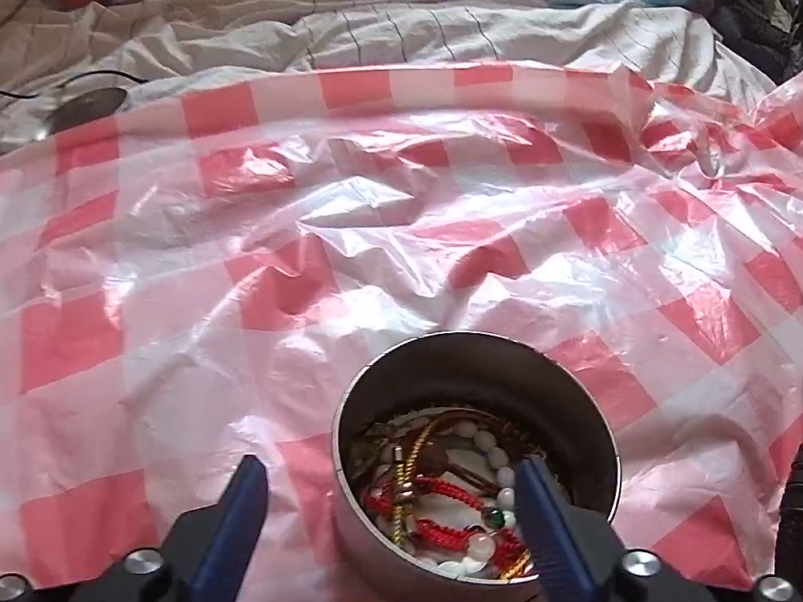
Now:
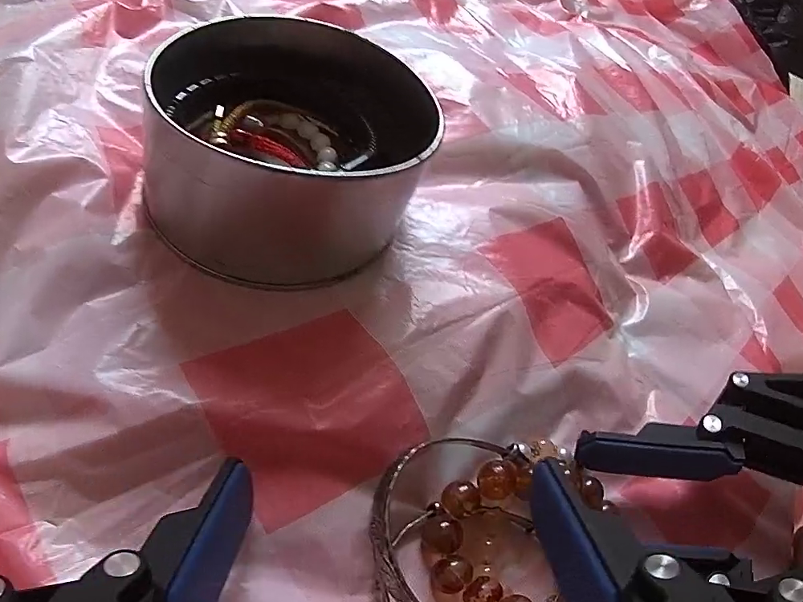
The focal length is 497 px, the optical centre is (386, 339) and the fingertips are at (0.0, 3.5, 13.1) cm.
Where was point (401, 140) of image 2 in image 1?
[578, 477]
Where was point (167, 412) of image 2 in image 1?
out of view
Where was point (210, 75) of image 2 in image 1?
[389, 408]
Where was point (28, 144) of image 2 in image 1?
[213, 473]
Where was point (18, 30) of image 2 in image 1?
[173, 305]
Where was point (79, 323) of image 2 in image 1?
out of view
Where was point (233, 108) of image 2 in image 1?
[412, 442]
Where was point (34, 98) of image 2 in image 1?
[207, 415]
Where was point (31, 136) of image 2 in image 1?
[214, 464]
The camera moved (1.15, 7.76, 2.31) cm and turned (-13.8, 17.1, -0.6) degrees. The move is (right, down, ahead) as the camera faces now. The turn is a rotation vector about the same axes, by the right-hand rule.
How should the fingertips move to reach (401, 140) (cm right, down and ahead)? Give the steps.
Match in image 1: (578, 477)
Lens distortion: too large to triangulate
Estimated depth ≈ 16.6 cm
Right of the camera ≈ 0.5 cm
Down from the camera ≈ -7.0 cm
From the fingertips = (right, down, depth) - fingertips = (0.5, -7.0, 16.6) - (0.0, 3.5, 13.1) = (0.5, -10.5, 3.5) cm
Between the fingers? no
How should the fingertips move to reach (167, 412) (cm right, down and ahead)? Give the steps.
Match in image 1: out of view, so can't triangulate
Estimated depth ≈ 11.8 cm
Right of the camera ≈ -5.7 cm
Down from the camera ≈ 1.9 cm
From the fingertips = (right, down, depth) - fingertips = (-5.7, 1.9, 11.8) - (0.0, 3.5, 13.1) = (-5.7, -1.6, -1.3) cm
Between the fingers? no
